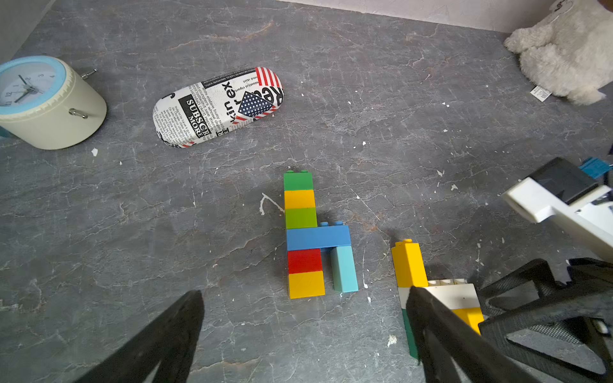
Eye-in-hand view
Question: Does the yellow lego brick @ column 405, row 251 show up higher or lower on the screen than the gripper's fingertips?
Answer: The yellow lego brick @ column 405, row 251 is higher in the photo.

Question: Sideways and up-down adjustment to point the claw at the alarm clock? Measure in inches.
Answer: 9.9 in left and 2.1 in up to line up with the alarm clock.

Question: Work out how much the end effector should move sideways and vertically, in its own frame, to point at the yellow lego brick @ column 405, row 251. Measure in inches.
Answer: The alignment correction needed for the yellow lego brick @ column 405, row 251 in the gripper frame is 4.1 in right and 2.8 in down.

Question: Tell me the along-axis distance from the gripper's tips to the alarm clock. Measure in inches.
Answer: Still 6.2 in.

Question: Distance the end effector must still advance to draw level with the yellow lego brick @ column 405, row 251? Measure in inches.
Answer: 4.1 in more.

